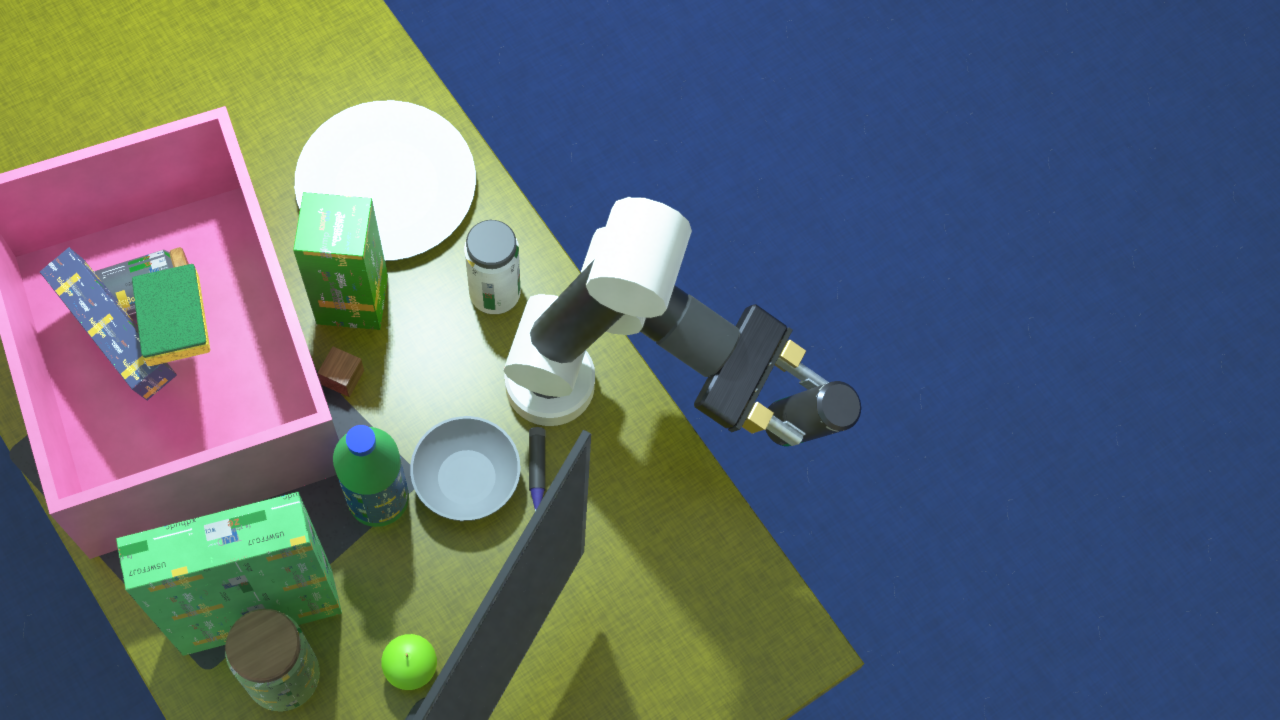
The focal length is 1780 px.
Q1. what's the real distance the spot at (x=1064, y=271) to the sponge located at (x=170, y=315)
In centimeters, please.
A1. I get 151 centimeters.

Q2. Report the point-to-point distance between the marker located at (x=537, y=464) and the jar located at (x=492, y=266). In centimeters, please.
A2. ~23 centimeters

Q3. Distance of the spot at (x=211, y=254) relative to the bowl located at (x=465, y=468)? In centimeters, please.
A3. The distance is about 41 centimeters.

